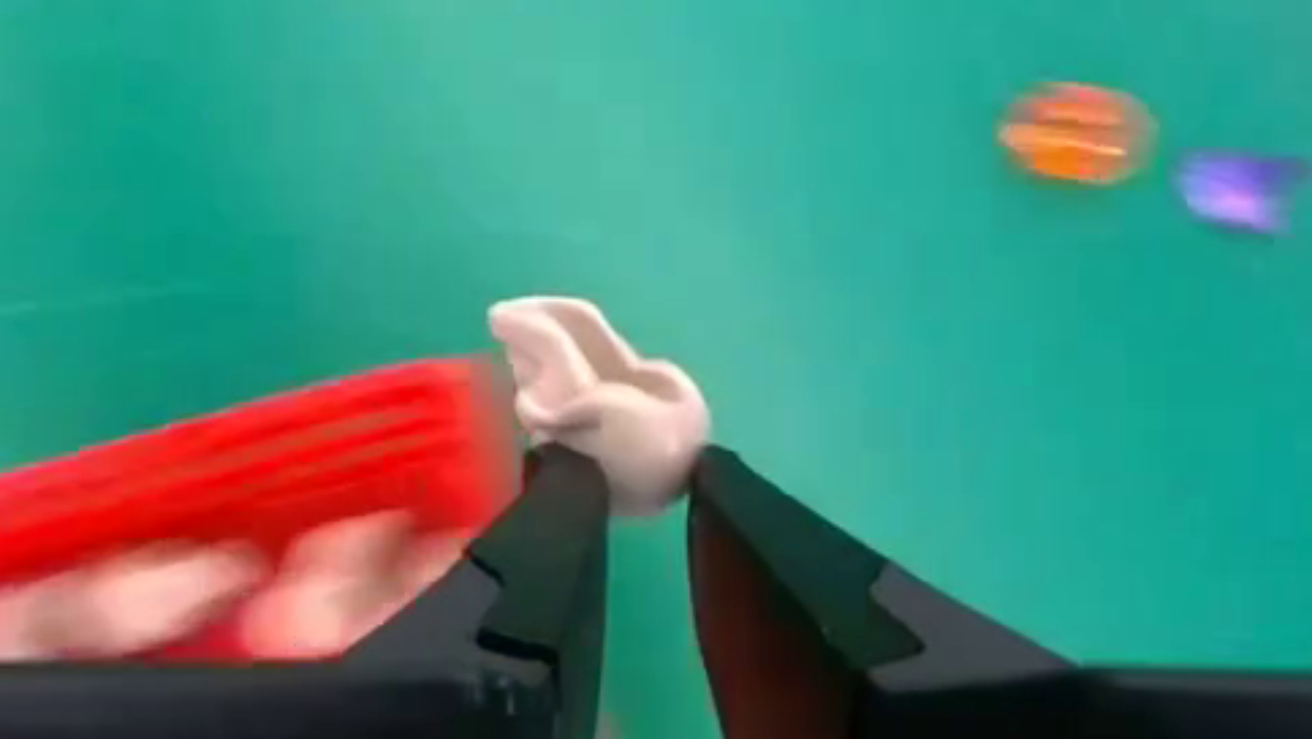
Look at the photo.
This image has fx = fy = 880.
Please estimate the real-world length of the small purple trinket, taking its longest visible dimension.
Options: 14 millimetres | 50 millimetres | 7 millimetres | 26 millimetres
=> 26 millimetres
